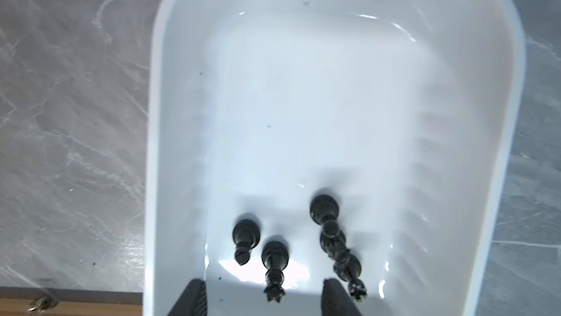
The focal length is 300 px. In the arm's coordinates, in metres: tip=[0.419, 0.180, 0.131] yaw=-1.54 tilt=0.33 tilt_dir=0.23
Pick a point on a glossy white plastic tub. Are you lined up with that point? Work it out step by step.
Glossy white plastic tub: at (494, 17)
Going straight down, the gripper lands at: (271, 177)
Gap right in the image ≈ 0.099 m
Gap up in the image ≈ 0.088 m
Image right, in the arm's axes = (cos(yaw), sin(yaw)) = (cos(-1.54), sin(-1.54)) = (0.031, -1.000)
Image up, in the arm's axes = (-sin(yaw), cos(yaw)) = (1.000, 0.031)
Move = gap right * image right + gap up * image up = 0.099 * (0.031, -1.000) + 0.088 * (1.000, 0.031) = (0.091, -0.096) m
New position = tip + move = (0.419, 0.180) + (0.091, -0.096) = (0.510, 0.084) m
Length of the move = sqrt(0.091^2 + (-0.096)^2) = 0.132 m
Lined up (within 0.02 m)? 0.132 >= 0.02, so no
